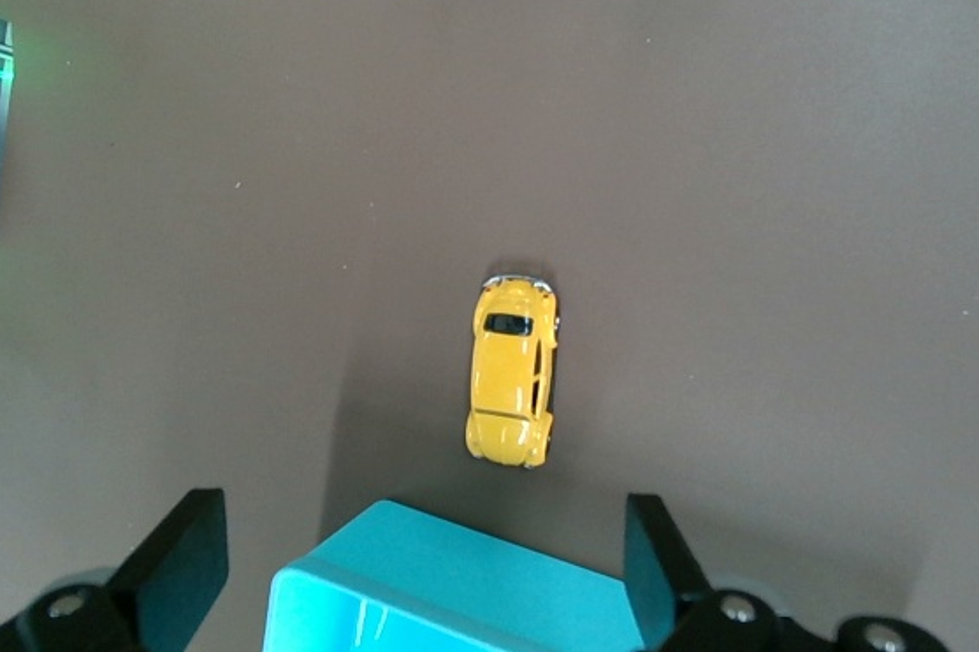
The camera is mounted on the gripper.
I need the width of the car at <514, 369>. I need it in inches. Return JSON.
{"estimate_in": 1.8}
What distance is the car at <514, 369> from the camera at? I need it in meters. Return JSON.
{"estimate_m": 0.361}
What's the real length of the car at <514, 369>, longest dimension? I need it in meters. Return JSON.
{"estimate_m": 0.105}
